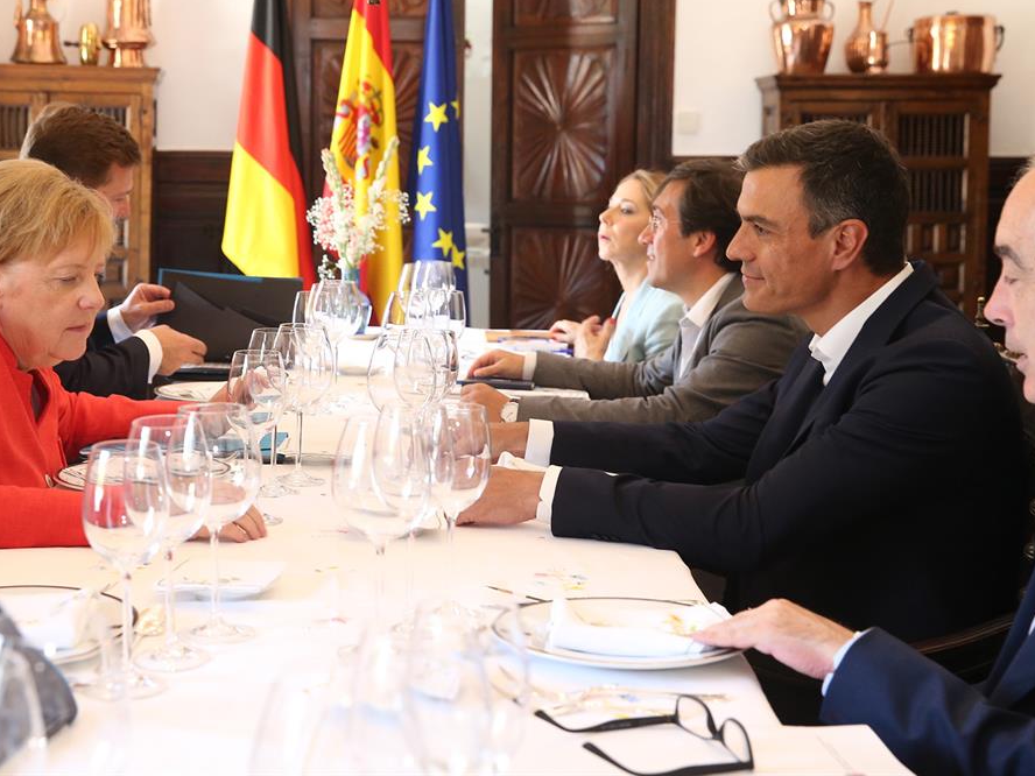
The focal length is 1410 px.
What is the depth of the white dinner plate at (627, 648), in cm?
143.2
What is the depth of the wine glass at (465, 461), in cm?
149.2
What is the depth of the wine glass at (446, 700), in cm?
84.3
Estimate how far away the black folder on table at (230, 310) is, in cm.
376.0
